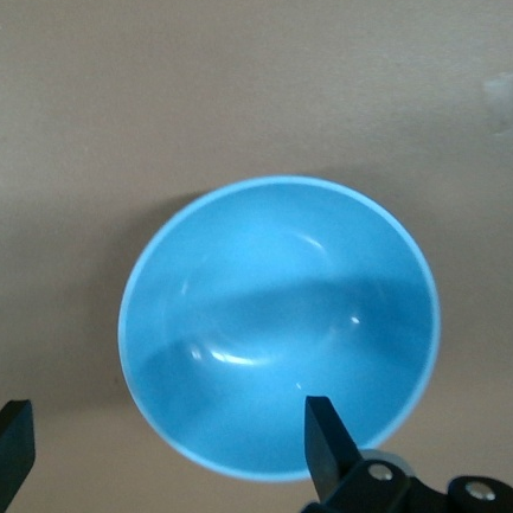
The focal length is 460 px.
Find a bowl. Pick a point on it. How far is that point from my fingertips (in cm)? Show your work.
Where the fingertips would meet: at (171, 407), depth ≈ 16.4 cm
Bowl: at (279, 324), depth ≈ 23.3 cm
Forward = object depth - fingertip depth = 23.3 - 16.4 = 6.9 cm
Right of the fingertips ≈ 5.0 cm
Down from the fingertips ≈ -1.6 cm
Total distance = sqrt(forward^2 + right^2 + down^2) = sqrt(6.9^2 + 5.0^2 + (-1.6)^2) = 8.7 cm
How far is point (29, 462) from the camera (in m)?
0.146
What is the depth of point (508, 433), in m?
0.261
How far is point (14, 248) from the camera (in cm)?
23.8
